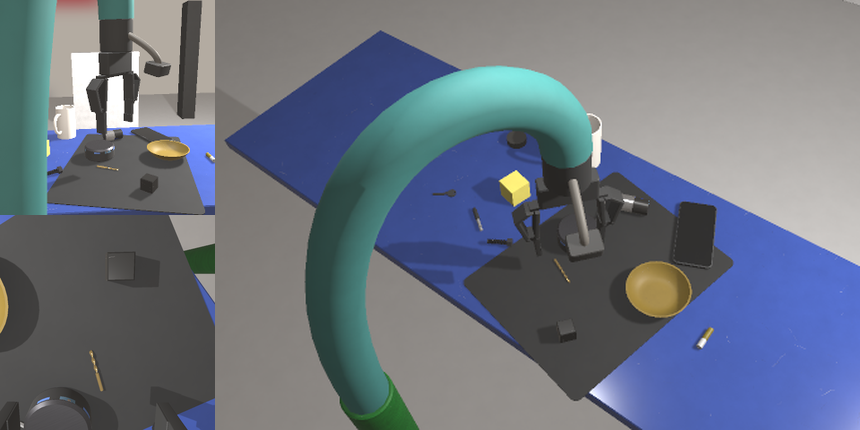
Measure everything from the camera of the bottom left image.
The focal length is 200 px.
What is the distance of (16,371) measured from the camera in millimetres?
258

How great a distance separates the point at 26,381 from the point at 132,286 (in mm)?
185

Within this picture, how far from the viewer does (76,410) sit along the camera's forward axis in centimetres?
24.0

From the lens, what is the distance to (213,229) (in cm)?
91.0

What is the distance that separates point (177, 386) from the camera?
282mm

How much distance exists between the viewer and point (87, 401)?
27.2 cm

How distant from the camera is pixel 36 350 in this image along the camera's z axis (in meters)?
0.25

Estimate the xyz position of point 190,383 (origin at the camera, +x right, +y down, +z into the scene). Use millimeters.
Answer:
(110, 82, 283)

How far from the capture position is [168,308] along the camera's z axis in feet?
0.84

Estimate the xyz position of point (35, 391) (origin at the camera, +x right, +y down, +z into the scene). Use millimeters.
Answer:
(-99, 94, 267)

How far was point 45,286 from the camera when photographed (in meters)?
0.24

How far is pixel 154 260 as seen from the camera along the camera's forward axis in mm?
240

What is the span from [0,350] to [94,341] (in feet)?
0.40

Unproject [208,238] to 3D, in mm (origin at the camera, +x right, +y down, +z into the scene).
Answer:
(429, -362, 917)
